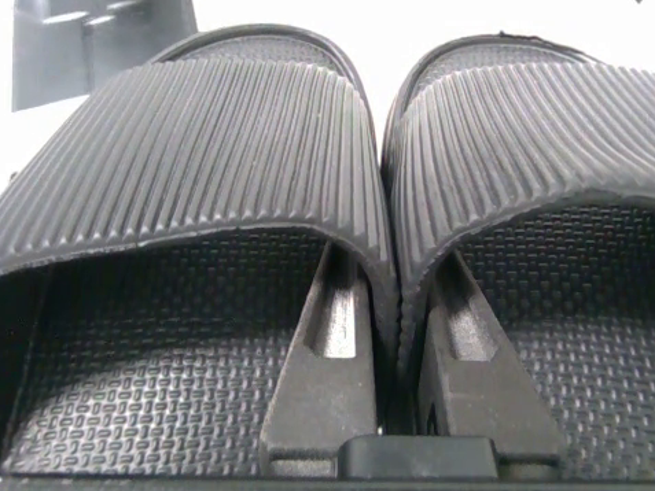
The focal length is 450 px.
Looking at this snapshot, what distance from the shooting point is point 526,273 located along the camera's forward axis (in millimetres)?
116

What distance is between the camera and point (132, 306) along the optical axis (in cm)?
12.6

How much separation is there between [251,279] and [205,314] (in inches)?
0.61

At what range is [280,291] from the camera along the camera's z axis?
11.7cm

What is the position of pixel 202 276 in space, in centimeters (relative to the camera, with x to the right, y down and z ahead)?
(-3.4, 0.9, 12.6)

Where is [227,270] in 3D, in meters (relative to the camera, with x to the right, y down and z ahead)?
(-0.027, 0.007, 0.125)

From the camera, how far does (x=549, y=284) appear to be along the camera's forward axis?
116 mm

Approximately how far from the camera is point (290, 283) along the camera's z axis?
117mm

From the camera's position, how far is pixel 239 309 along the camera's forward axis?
12.1 centimetres

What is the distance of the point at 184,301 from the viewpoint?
0.125 m

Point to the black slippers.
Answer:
[234,150]

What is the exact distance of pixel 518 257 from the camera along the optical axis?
0.382ft
